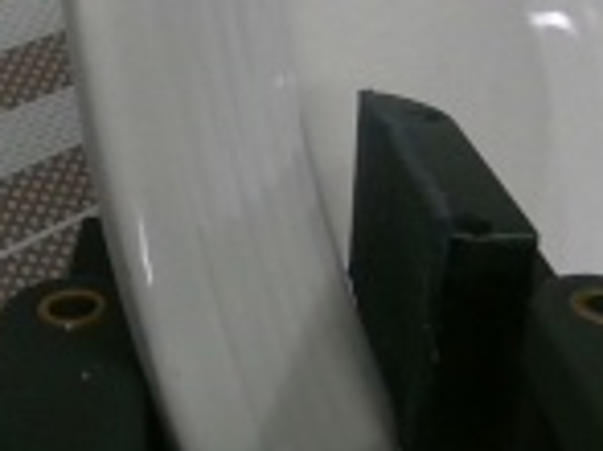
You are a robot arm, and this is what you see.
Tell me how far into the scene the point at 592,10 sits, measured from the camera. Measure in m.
about 0.176 m

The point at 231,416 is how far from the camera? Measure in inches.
about 2.7 in

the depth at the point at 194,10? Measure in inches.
about 3.0 in

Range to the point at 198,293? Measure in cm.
about 7.2 cm

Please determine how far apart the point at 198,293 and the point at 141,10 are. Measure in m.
about 0.024 m

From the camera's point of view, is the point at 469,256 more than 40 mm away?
yes

